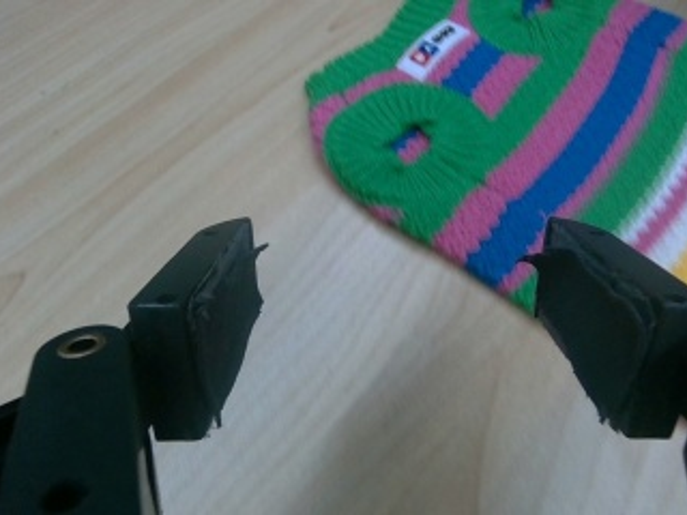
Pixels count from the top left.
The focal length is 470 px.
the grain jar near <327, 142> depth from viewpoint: not in view
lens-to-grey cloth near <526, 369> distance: not in the image
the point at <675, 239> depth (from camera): 15.4 centimetres
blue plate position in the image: can't see any blue plate
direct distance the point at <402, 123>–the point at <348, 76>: 3.7 centimetres
